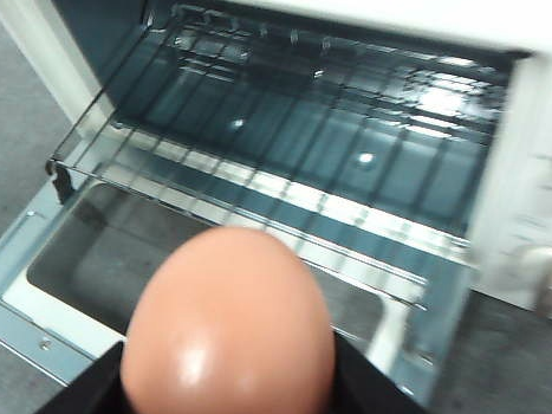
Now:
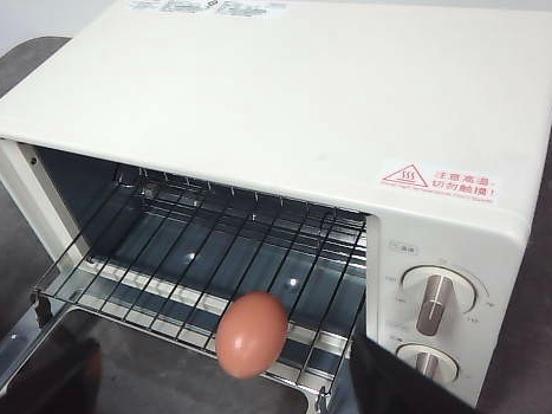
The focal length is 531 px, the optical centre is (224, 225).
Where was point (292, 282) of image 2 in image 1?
[364, 158]
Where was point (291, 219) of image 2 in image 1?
[370, 77]
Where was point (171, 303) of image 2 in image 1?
[215, 180]
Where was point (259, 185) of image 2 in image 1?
[361, 7]
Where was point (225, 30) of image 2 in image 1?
out of view
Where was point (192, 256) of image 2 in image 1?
[239, 123]
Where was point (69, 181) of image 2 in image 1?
[85, 22]
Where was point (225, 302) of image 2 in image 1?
[283, 181]
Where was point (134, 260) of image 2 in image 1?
[168, 127]
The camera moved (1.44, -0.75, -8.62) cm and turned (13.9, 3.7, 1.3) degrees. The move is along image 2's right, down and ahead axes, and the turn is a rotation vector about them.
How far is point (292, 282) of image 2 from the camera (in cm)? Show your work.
Same point in image 1: (364, 158)
Lens distortion: small
Without the rotation = (364, 158) rotated by (-13.9, -3.7, -1.3) degrees = (327, 285)
Disparity in x = 327 - 292 = 35 px
Pixels from centre = 327 - 224 = 103 px
Depth = (focal length * move right - pixels from centre * move ahead) / disparity = (531 * 1.44 - 103 * (-8.62)) / 35 = (764.64 - (-887.86)) / 35 = 1652.5 / 35 = 47.2 cm
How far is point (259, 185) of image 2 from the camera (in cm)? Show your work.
Same point in image 1: (361, 7)
Lens distortion: small
Without the rotation = (361, 7) rotated by (-13.9, -3.7, -1.3) degrees = (314, 146)
Disparity in x = 314 - 259 = 55 px
Pixels from centre = 314 - 224 = 90 px
Depth = (focal length * move right - pixels from centre * move ahead) / disparity = (531 * 1.44 - 90 * (-8.62)) / 55 = (764.64 - (-775.8)) / 55 = 1540.44 / 55 = 28.0 cm
